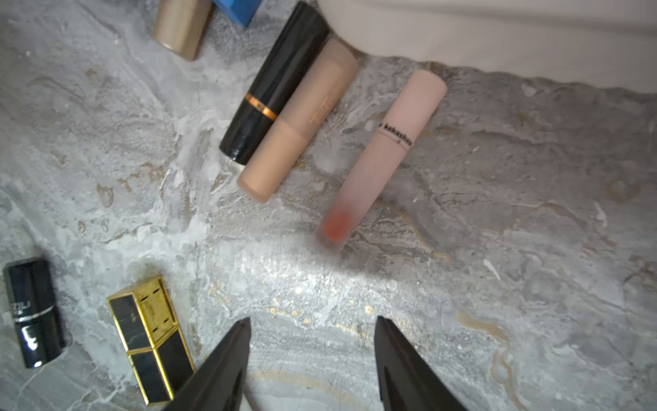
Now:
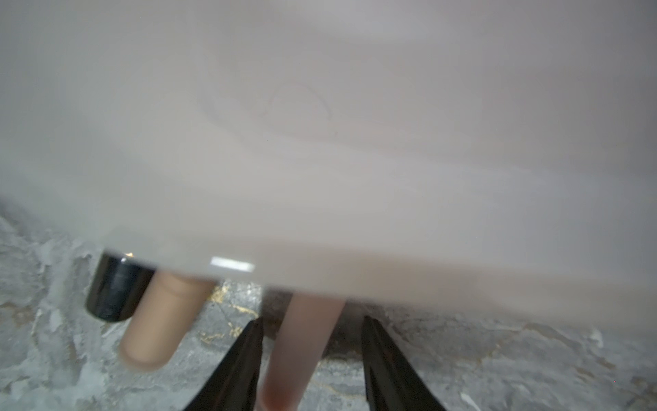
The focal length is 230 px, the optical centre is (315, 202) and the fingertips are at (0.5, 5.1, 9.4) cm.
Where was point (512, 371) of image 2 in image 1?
[528, 242]
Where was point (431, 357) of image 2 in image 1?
[462, 226]
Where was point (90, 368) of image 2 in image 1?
[197, 219]
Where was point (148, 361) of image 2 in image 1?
[258, 192]
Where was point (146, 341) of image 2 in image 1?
[257, 177]
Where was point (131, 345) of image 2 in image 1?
[248, 178]
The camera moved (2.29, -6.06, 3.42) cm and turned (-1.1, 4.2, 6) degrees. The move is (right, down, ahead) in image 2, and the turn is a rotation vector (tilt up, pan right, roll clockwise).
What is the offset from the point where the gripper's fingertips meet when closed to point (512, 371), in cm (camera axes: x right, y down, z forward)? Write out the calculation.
In image 1: (528, 242)
Lens distortion: small
Corrected for the turn = (528, 242) rotated by (1.1, -4.2, -6) degrees = (501, 215)
Parallax in y = 215 - 371 = -156 px
Pixels from centre = 215 - 202 = 13 px
Depth = (focal length * move down - pixels from centre * move ahead) / parallax = (230 * (-6.06) - 13 * 3.42) / (-156) = (-1393.8 - 44.46) / (-156) = -1438.26 / (-156) = 9.2 cm
Right of the camera: about 7.9 cm
Down from the camera: about 6.3 cm
Offset = (right, down, depth) - fingertips = (7.9, 6.3, 9.2) - (0.5, 5.1, 9.4) = (7.4, 1.2, -0.2) cm
Would closing now pinch that exact spot? no
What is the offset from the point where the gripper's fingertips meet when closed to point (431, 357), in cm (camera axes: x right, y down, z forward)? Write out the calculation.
In image 1: (462, 226)
Lens distortion: small
Corrected for the turn = (462, 226) rotated by (1.1, -4.2, -6) degrees = (441, 207)
Parallax in y = 207 - 357 = -150 px
Pixels from centre = 207 - 202 = 5 px
Depth = (focal length * move down - pixels from centre * move ahead) / parallax = (230 * (-6.06) - 5 * 3.42) / (-150) = (-1393.8 - 17.1) / (-150) = -1410.9 / (-150) = 9.4 cm
Right of the camera: about 4.8 cm
Down from the camera: about 5.9 cm
Offset = (right, down, depth) - fingertips = (4.8, 5.9, 9.4) - (0.5, 5.1, 9.4) = (4.3, 0.8, 0.0) cm
Would closing now pinch that exact spot? maybe
